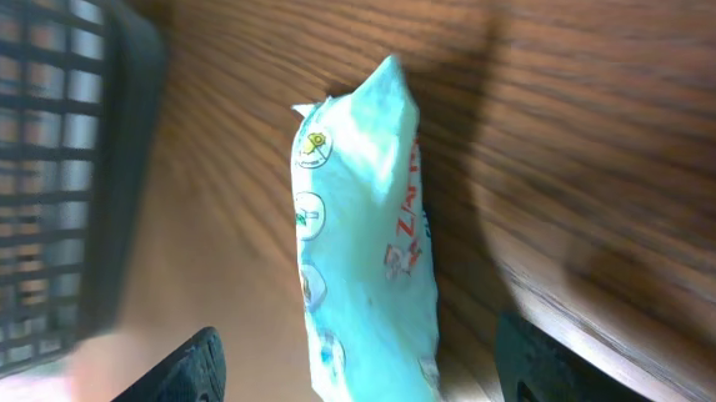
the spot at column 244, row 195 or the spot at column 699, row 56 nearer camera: the spot at column 699, row 56
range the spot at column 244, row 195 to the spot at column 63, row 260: 21 centimetres
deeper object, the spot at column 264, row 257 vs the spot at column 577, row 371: the spot at column 264, row 257
